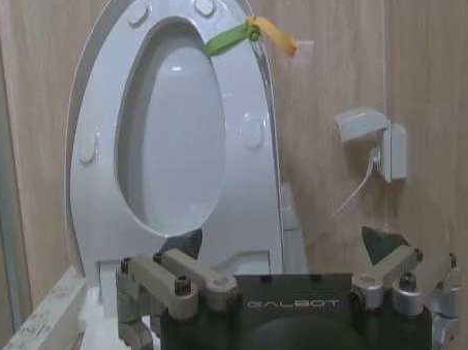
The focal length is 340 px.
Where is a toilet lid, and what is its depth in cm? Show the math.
Position in the image: (172, 151)
Edge pixels: (68, 119), (272, 109)
Apparent size = √((272 - 68)² + (119 - 109)²) = 204 px
Physical size ≈ 37.0 cm
Depth = focal length × physical size / apparent size = 340 × 37.0 / 204 = 61.7 cm
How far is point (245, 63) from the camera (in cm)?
59.9
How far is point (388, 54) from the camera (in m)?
0.865
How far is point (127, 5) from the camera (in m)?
0.651
